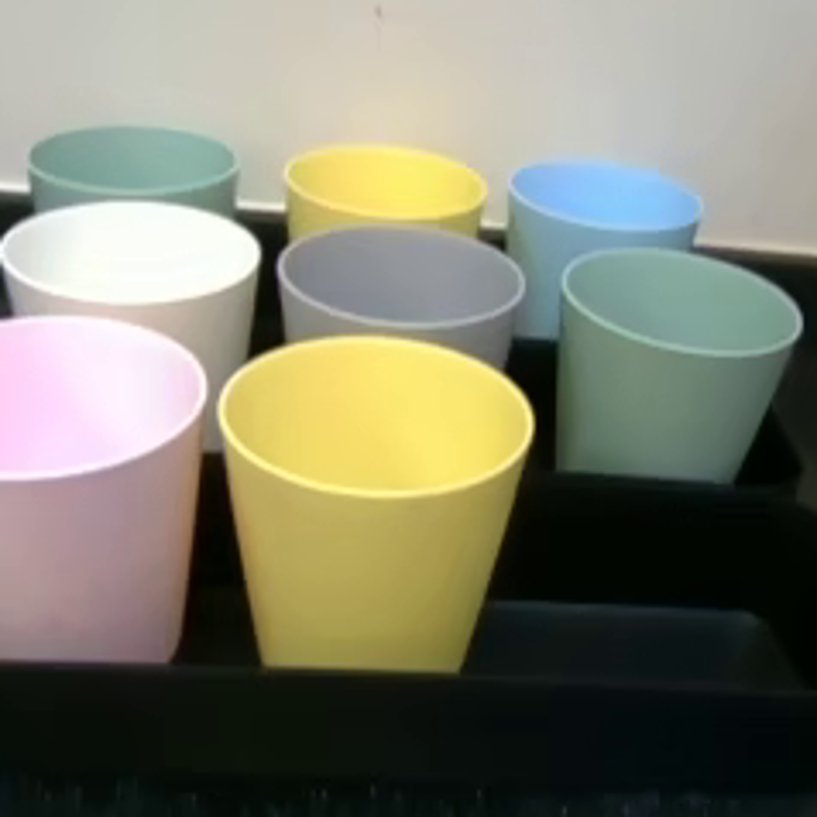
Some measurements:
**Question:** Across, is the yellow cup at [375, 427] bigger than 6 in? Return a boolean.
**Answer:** false

